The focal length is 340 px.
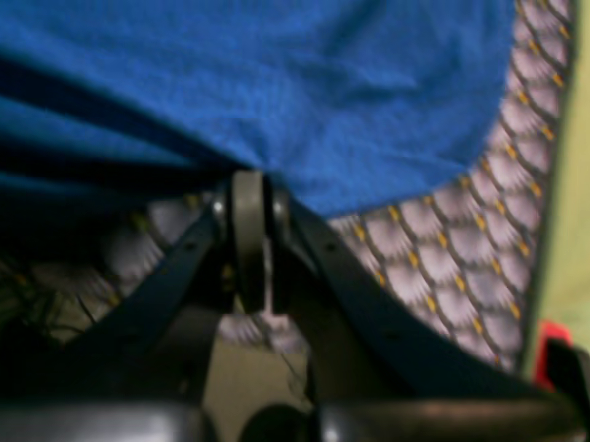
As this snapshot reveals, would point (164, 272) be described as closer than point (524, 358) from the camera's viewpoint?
Yes

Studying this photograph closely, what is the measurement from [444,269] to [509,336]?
0.068 meters

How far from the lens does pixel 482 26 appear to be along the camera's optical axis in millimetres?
229

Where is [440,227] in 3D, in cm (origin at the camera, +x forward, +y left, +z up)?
(22.0, -9.0, -0.4)

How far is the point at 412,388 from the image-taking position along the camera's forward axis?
0.158 feet

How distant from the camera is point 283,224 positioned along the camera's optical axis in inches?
3.72

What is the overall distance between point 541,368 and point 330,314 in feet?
0.800

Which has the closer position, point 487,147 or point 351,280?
point 351,280

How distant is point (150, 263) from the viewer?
0.152 m

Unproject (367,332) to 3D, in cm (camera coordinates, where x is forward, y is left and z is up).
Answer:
(5.8, -1.2, -1.9)

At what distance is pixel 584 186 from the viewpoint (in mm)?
264

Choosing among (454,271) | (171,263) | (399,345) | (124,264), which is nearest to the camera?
(399,345)

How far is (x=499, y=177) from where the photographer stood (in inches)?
9.35

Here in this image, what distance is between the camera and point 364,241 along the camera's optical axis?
199 mm

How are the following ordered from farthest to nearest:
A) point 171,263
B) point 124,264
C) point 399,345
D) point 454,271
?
point 454,271 → point 124,264 → point 171,263 → point 399,345

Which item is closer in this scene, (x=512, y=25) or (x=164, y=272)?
(x=164, y=272)

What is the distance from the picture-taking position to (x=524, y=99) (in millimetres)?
251

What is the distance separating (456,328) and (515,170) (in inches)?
4.52

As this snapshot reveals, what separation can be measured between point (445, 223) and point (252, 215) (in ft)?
0.540

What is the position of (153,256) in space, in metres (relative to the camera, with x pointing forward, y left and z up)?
(0.153, 0.067, -0.017)

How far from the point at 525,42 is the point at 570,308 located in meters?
0.192

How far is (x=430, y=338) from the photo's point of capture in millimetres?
58

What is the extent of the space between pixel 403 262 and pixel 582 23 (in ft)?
0.779
